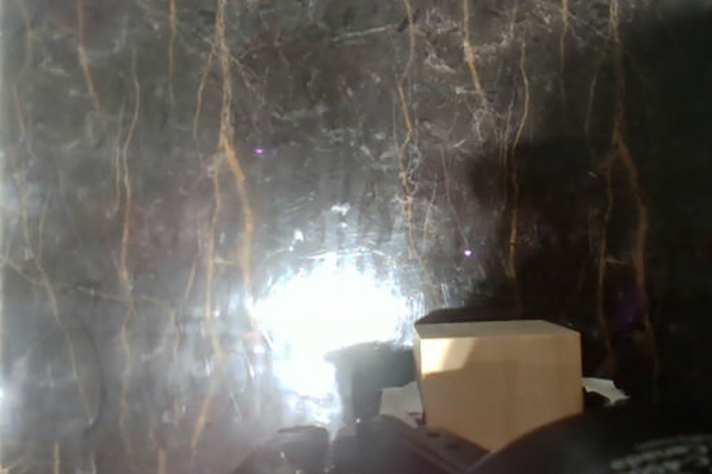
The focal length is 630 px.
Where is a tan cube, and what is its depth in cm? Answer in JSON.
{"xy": [501, 379], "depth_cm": 18.0}
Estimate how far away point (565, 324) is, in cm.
23.7
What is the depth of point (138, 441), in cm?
24.2
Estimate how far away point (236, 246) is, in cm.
24.1
